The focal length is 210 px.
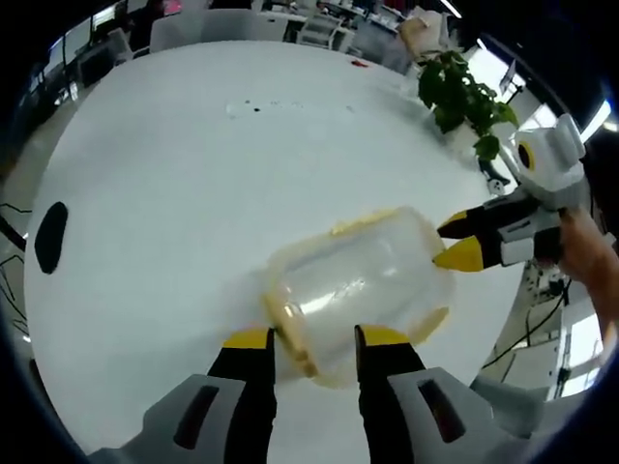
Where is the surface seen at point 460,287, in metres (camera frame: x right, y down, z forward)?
(0.252, 0.094, 0.277)

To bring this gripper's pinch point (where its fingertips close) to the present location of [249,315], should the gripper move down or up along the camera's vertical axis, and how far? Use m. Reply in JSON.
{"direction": "down", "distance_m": 0.026}

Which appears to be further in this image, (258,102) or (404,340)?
(258,102)

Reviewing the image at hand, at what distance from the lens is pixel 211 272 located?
17.8 cm

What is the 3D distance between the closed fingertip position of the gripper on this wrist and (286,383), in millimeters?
99

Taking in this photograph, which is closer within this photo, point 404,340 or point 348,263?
point 404,340

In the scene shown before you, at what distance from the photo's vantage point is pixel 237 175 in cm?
23.2

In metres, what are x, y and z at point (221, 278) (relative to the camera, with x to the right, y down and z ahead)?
(-0.088, 0.044, 0.179)

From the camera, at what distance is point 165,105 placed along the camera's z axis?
24.5cm

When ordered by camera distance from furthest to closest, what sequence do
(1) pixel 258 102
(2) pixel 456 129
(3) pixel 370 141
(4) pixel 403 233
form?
(2) pixel 456 129
(3) pixel 370 141
(1) pixel 258 102
(4) pixel 403 233

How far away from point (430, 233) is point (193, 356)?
10.77 inches

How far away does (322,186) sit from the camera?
0.870 feet

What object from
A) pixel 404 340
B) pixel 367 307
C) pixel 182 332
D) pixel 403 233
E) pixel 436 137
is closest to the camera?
pixel 404 340

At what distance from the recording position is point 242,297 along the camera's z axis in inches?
7.00

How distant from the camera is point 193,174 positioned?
8.38 inches

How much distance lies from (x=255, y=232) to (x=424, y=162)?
39.4 cm

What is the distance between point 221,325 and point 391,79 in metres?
1.04

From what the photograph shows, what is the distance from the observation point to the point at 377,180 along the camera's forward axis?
1.011 ft

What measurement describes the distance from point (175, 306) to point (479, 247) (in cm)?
29.9

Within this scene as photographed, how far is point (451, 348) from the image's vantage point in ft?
0.73

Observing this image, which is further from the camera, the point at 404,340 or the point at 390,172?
the point at 390,172

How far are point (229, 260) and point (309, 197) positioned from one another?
12.2cm

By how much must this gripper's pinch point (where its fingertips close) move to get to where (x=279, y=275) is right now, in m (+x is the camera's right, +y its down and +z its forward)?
(-0.032, -0.008, 0.073)

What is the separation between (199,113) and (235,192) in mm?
183

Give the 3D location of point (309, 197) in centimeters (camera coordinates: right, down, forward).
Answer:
(-0.6, -4.3, 25.0)

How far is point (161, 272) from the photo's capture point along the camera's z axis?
15.8cm

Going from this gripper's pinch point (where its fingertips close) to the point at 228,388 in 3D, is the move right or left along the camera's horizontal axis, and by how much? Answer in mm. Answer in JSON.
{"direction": "left", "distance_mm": 29}
